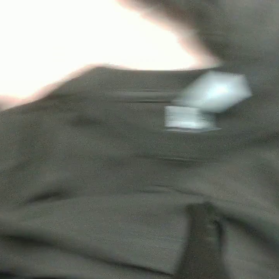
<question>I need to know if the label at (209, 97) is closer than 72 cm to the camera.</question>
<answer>Yes.</answer>
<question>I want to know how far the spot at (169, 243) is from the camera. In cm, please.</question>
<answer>27.2 cm.</answer>
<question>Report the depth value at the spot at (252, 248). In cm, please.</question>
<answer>26.6 cm.</answer>
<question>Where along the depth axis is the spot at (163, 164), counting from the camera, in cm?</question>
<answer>29.7 cm.</answer>
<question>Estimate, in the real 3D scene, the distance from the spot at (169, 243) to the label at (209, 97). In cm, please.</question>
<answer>13.0 cm.</answer>
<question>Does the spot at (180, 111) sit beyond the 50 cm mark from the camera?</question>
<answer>No.</answer>
